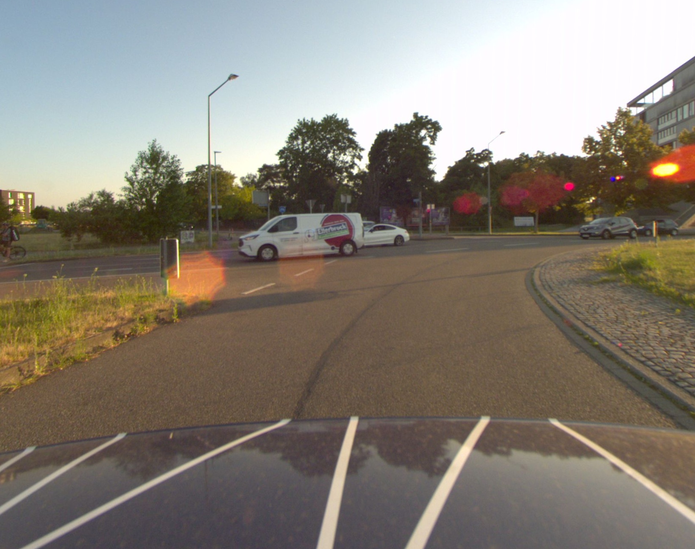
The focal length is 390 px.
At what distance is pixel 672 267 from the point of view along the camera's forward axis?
9.38 meters

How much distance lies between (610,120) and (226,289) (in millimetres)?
48065

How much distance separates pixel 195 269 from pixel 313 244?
15.2 ft

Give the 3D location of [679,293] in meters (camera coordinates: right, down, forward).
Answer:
(5.90, 0.32, 6.89)

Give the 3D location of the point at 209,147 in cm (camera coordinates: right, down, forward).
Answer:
(-852, -783, 2326)

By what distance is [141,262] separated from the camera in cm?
1794

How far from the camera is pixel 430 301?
7820 mm

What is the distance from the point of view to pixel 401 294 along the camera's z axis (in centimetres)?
854

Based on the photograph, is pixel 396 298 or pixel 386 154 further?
pixel 386 154

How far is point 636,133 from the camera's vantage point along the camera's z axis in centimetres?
3917

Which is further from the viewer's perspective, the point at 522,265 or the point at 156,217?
the point at 156,217

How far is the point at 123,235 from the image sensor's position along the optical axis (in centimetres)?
2963

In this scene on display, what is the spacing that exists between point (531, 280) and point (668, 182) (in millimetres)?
37468

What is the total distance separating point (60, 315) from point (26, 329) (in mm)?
558

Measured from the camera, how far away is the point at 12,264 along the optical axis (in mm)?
18333

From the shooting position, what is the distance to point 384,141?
5247 cm

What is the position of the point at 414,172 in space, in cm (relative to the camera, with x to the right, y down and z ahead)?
(894, -1355, 5008)

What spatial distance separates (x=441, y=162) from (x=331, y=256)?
4091 cm

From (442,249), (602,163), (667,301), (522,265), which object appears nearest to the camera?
(667,301)

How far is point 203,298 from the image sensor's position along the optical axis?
8.88m

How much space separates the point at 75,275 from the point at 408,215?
138 feet

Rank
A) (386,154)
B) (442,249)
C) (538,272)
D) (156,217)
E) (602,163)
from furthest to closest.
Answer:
(386,154), (602,163), (156,217), (442,249), (538,272)

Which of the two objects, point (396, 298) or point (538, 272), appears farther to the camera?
point (538, 272)
